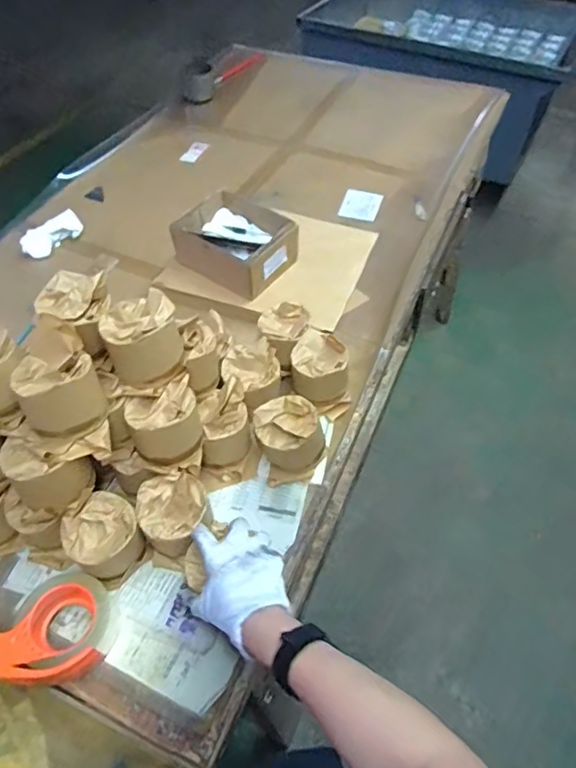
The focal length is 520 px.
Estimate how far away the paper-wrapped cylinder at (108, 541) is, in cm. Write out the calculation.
Endpoints: (103, 490), (103, 581)
Actual span ≈ 12.3 cm
Span in pixels = 581 - 490 = 91 px
Depth = focal length · actual span / span in pixels = 520 · 12.3 / 91 = 70.3 cm
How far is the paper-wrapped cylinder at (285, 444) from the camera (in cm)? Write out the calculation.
Endpoints: (277, 397), (304, 479)
Actual span ≈ 13.2 cm
Span in pixels = √((304 - 277)² + (479 - 397)²) = 86 px
Depth = focal length · actual span / span in pixels = 520 · 13.2 / 86 = 79.8 cm
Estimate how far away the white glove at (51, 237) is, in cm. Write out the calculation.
Endpoints: (22, 252), (81, 221)
Actual span ≈ 14.7 cm
Span in pixels = √((81 - 22)² + (252 - 221)²) = 67 px
Depth = focal length · actual span / span in pixels = 520 · 14.7 / 67 = 114.1 cm
